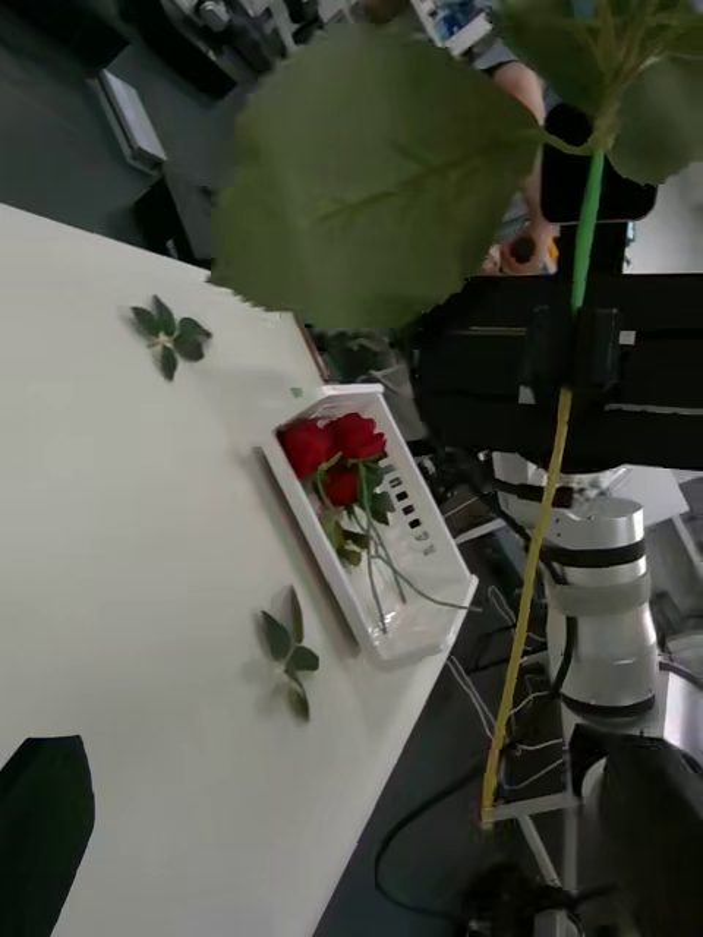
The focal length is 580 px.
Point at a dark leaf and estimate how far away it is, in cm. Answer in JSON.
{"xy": [279, 641], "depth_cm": 61.3}
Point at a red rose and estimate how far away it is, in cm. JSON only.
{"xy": [306, 447], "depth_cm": 73.6}
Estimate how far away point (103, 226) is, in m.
2.01
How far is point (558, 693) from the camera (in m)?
0.41
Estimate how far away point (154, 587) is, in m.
0.51
